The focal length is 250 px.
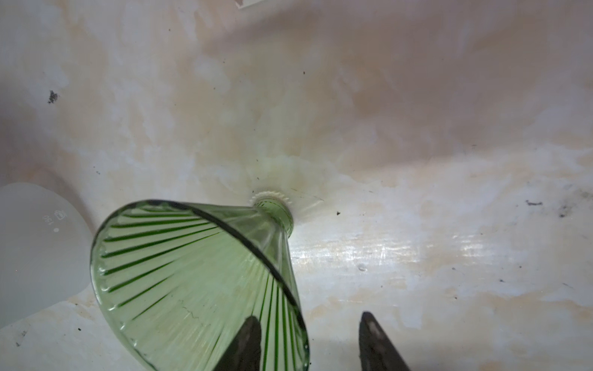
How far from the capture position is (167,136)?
177 millimetres

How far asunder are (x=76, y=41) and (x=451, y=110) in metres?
0.236

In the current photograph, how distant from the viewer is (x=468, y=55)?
0.110m

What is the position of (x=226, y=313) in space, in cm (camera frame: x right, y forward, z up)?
(-3.7, 13.6, -6.3)

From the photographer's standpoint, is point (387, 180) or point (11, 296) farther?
point (11, 296)

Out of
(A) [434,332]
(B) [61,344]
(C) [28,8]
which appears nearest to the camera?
(A) [434,332]

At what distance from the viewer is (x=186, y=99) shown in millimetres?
163

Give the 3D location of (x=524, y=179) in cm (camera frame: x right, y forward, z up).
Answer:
(11.1, 11.7, 0.3)

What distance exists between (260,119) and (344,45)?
0.060 meters

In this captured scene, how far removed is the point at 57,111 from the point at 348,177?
225 millimetres

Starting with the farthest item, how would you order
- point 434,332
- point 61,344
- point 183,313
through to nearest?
point 61,344
point 434,332
point 183,313

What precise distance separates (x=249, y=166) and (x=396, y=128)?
91mm

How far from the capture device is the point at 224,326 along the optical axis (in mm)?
133

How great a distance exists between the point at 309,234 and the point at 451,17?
13.0cm

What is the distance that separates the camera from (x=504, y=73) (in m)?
0.108

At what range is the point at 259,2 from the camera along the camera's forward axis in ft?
0.432

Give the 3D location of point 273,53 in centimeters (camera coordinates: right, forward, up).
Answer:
(-1.2, 13.7, 6.7)

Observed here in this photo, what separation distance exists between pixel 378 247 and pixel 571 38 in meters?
0.123

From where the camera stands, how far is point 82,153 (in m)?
0.208

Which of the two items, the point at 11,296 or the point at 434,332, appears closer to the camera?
the point at 434,332

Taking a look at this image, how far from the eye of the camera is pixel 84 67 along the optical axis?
180mm

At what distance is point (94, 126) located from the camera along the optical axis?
0.195 m

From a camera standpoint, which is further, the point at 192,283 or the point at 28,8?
the point at 28,8
